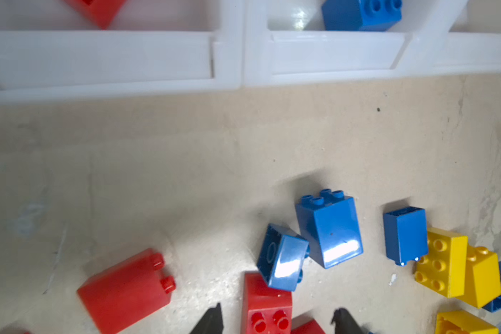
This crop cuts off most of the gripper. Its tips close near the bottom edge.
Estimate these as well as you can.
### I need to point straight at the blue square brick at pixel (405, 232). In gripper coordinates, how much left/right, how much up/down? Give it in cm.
Right by 10.6cm, down by 3.2cm.

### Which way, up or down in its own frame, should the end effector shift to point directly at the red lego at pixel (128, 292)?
Down.

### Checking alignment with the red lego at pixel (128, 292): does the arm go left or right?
Left.

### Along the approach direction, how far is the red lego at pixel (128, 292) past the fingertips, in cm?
Roughly 3.6cm.

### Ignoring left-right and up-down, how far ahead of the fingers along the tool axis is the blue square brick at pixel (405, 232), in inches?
Roughly 3.8in.

